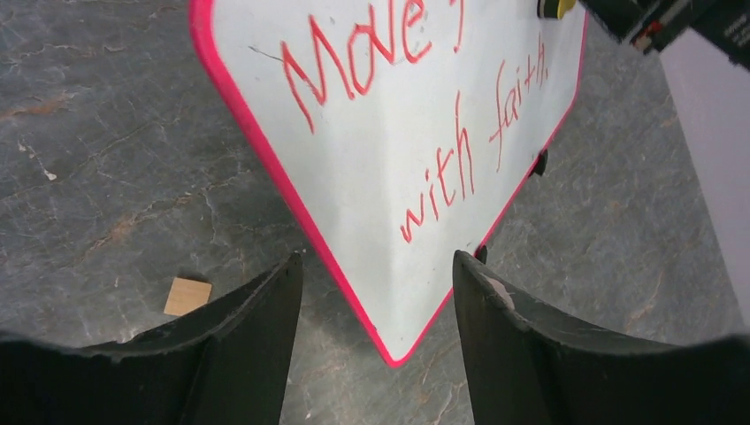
Current distance from fingertips to the whiteboard at (399, 97) (meters)? Roughly is fine. Answer: Approximately 0.10 m.
